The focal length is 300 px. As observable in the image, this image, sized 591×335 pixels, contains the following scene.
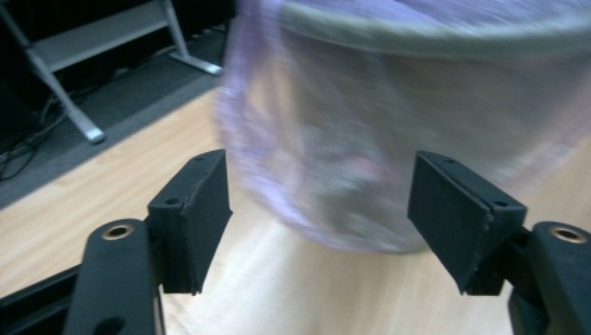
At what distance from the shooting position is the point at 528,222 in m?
0.273

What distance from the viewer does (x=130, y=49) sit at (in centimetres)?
192.0

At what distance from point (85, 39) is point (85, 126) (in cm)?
46.7

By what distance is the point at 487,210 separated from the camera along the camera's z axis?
0.071 metres

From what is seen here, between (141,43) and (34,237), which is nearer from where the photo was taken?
(34,237)

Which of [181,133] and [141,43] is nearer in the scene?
[181,133]

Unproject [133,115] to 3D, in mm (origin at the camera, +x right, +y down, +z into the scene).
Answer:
(-864, -280, 1601)

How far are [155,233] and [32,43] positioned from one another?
1874 millimetres

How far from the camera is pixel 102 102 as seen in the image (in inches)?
67.27

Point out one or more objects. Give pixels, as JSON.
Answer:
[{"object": "blurred bag", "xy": [390, 140]}]

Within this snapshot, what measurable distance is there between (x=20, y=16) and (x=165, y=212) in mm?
1980

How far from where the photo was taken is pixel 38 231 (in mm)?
307

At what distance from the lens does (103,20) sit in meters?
1.627

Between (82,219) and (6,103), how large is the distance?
55.13 inches

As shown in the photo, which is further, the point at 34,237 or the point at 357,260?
the point at 34,237

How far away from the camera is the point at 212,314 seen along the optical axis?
0.236 m

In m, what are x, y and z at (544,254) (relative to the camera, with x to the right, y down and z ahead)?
(0.051, 0.018, 0.061)

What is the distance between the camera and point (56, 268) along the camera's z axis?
0.904ft
